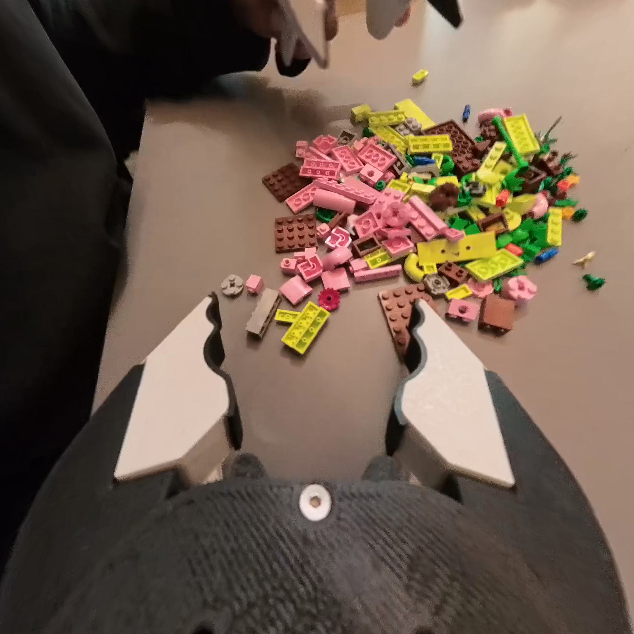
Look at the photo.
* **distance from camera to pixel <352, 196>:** 7.8 inches.
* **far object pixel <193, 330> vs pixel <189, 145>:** Pixel <189, 145>.
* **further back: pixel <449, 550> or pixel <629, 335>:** Pixel <629, 335>.
